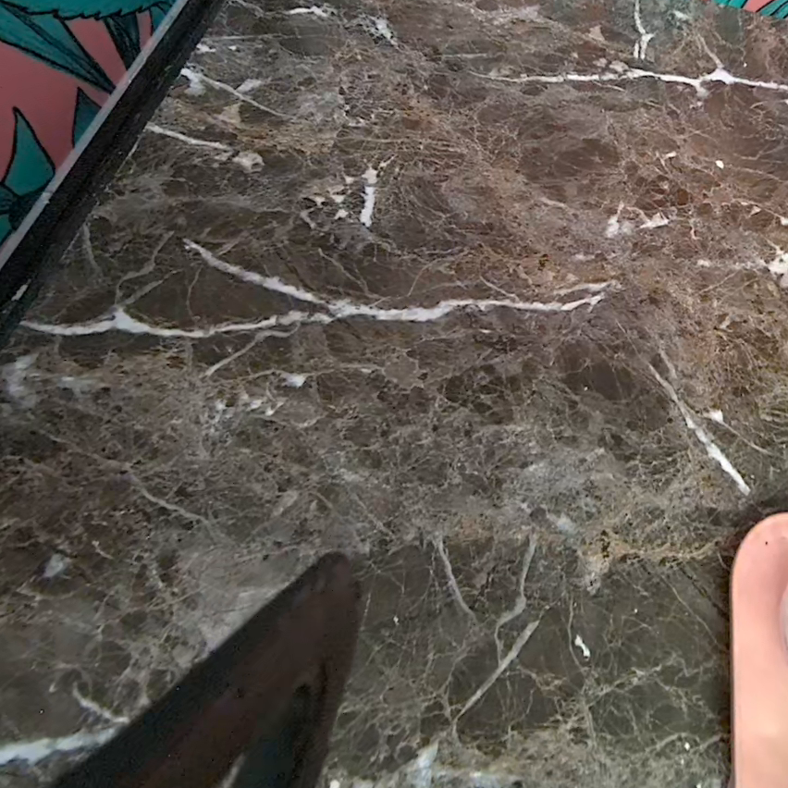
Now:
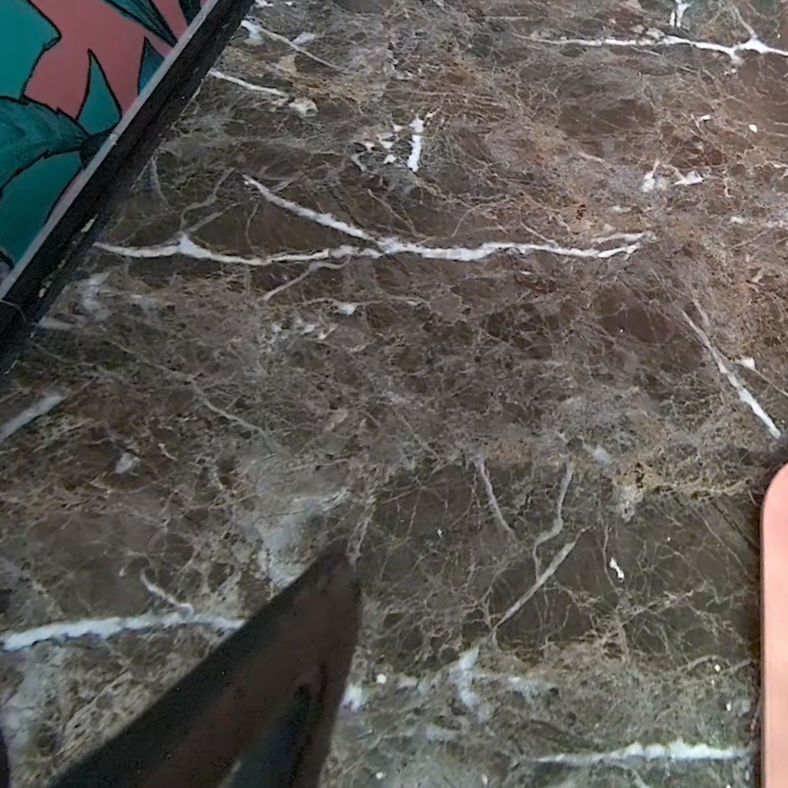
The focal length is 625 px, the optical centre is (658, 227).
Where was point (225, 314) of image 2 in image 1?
[164, 394]
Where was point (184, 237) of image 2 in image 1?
[119, 310]
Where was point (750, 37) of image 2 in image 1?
[716, 67]
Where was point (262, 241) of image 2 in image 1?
[204, 311]
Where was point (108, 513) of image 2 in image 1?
[37, 623]
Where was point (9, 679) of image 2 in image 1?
out of view
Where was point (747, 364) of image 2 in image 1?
[715, 417]
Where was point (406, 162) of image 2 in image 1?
[358, 216]
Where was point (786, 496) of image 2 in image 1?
[756, 557]
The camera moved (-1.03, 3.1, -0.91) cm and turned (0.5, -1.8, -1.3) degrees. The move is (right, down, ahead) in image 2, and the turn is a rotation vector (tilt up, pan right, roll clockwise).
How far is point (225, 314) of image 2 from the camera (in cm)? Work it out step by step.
Same point in image 1: (164, 394)
Lens distortion: small, but non-square pixels can throw off triangulation
Depth: about 31.5 cm
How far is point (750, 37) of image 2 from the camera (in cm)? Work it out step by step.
Same point in image 1: (716, 67)
Lens distortion: small, but non-square pixels can throw off triangulation
Depth: about 51.3 cm
